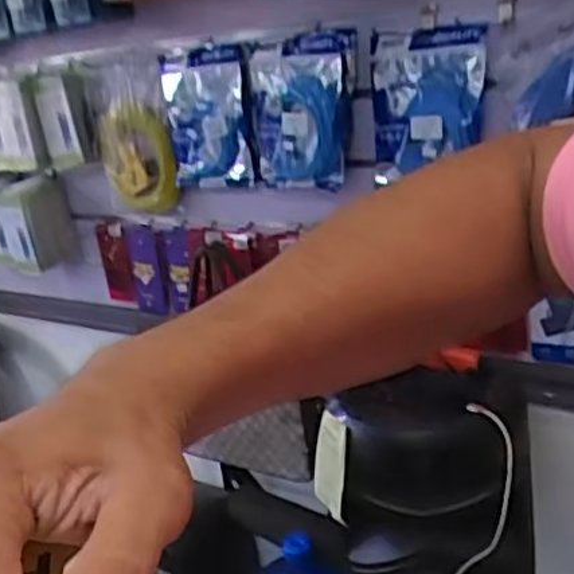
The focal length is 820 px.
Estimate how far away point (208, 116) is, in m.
1.323
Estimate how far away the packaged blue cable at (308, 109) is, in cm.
124.0
